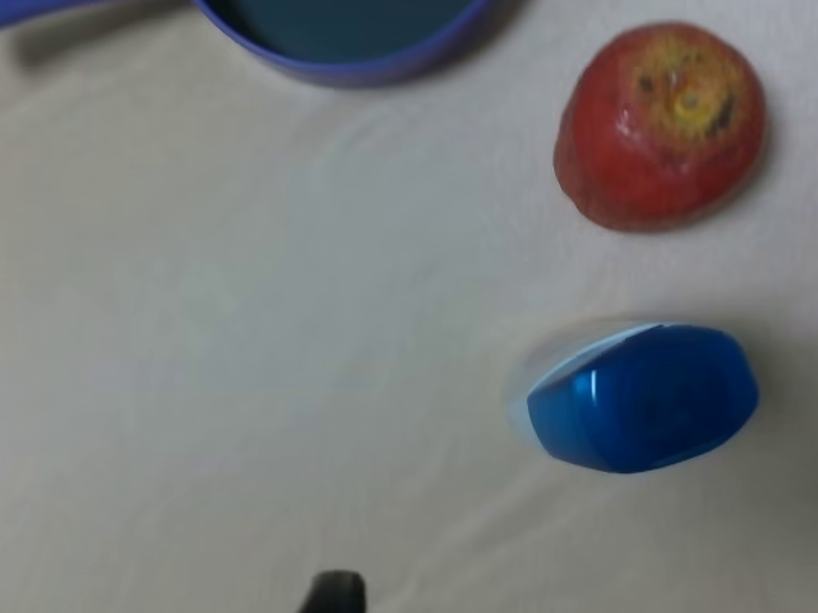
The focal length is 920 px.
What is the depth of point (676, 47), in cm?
32.3
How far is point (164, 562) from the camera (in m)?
0.412
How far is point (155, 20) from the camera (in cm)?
41.1
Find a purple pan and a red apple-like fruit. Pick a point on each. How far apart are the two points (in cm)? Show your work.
Purple pan: at (352, 66), depth ≈ 36.7 cm
Red apple-like fruit: at (660, 125), depth ≈ 31.9 cm
Difference across the image ≈ 11.3 cm
Depth difference = 36.7 − 31.9 = 4.8 cm
Distance = √(difference across the image² + depth difference²) = √(11.3² + 4.8²) = 12.3 cm
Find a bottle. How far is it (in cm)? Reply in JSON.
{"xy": [644, 396], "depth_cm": 22.8}
